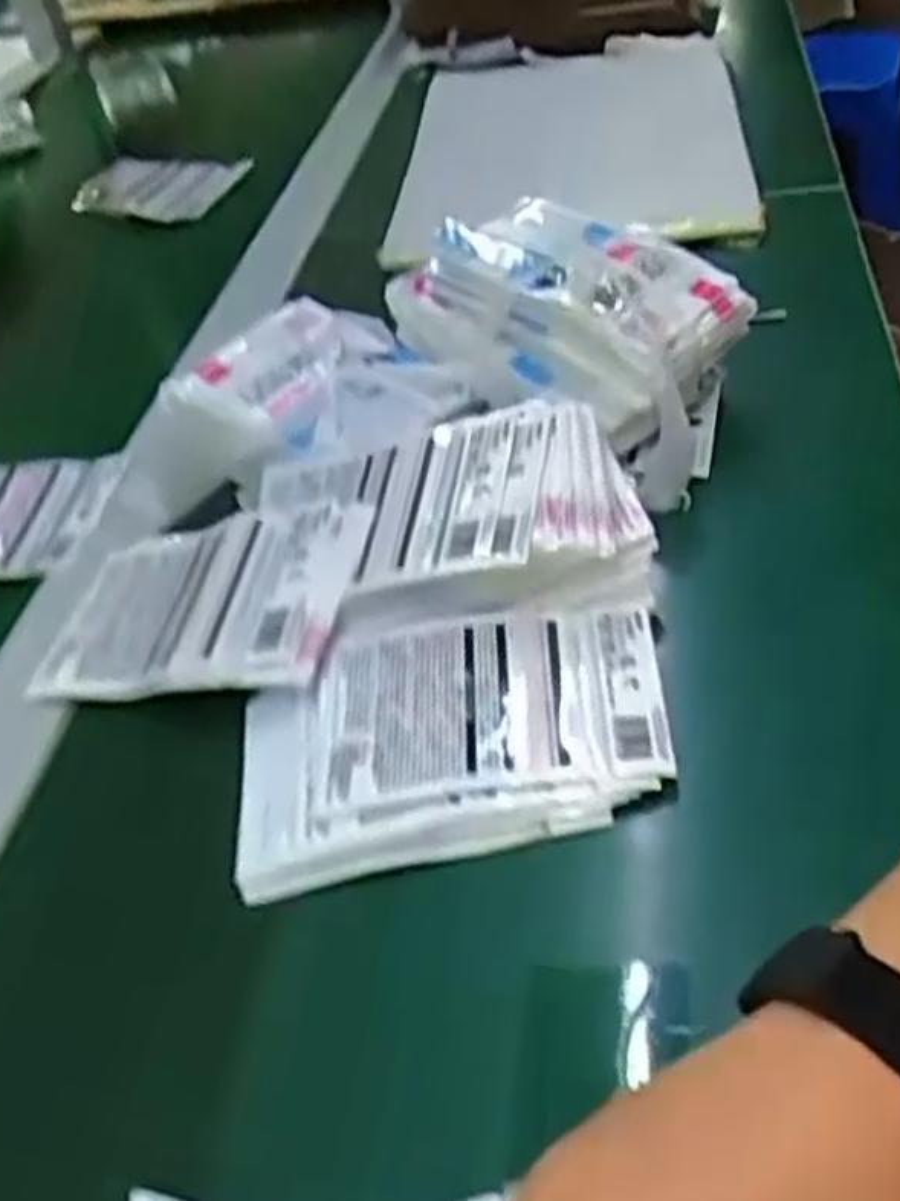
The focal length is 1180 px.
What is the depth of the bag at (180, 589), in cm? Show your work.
Endpoints: (28, 695), (372, 509)
Actual span: about 18.1 cm
Span in pixels = sqrt((372 - 28)^2 + (695 - 509)^2) = 391 px
Depth = focal length * actual span / span in pixels = 1180 * 18.1 / 391 = 54.6 cm
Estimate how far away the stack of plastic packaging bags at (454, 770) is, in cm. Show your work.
Endpoints: (240, 791), (665, 695)
Actual span: about 17.7 cm
Span in pixels = sqrt((665 - 240)^2 + (791 - 695)^2) = 436 px
Depth = focal length * actual span / span in pixels = 1180 * 17.7 / 436 = 47.9 cm
